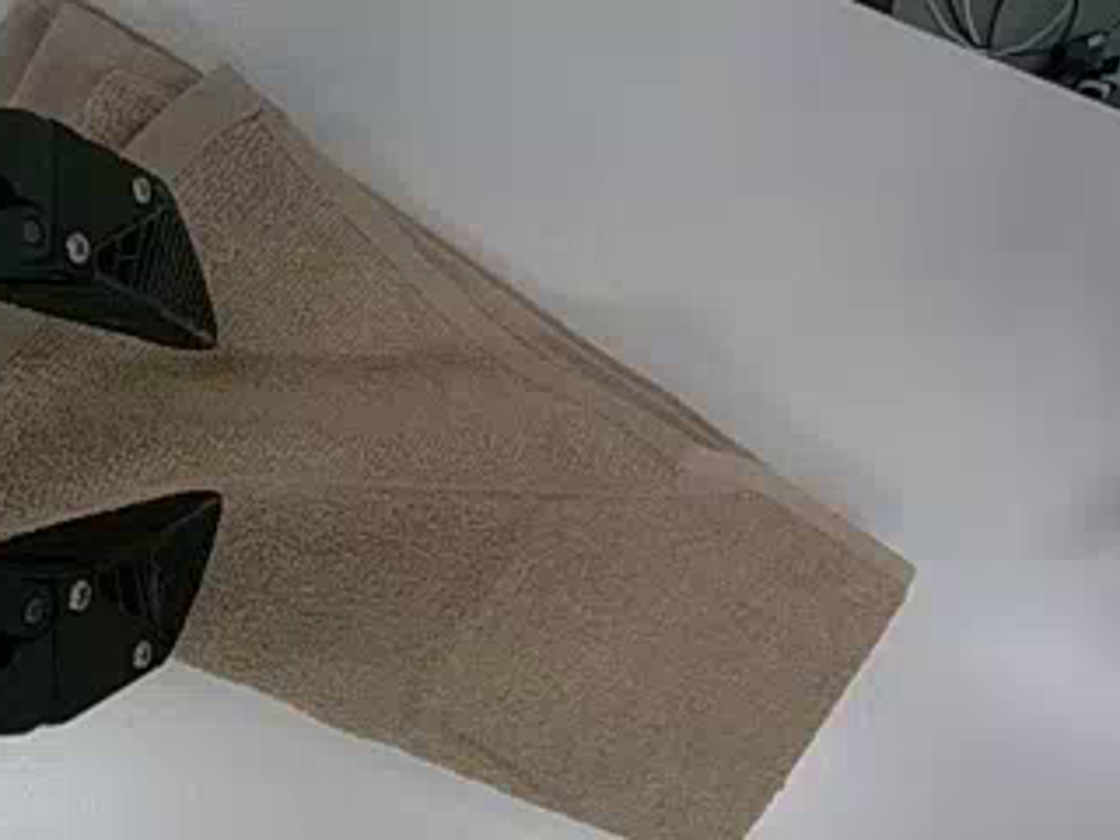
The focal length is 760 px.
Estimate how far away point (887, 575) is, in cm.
34.6
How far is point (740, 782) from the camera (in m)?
0.350
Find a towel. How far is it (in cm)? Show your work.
Position in the image: (568, 579)
Endpoints: (277, 694), (474, 272)
Size in pixels = √((474 - 277)² + (694 - 272)²) = 466 px
Actual size ≈ 17.3 cm
Distance = focal length × actual size / size in pixels = 760 × 17.3 / 466 = 28.2 cm
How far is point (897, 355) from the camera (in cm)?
35.8
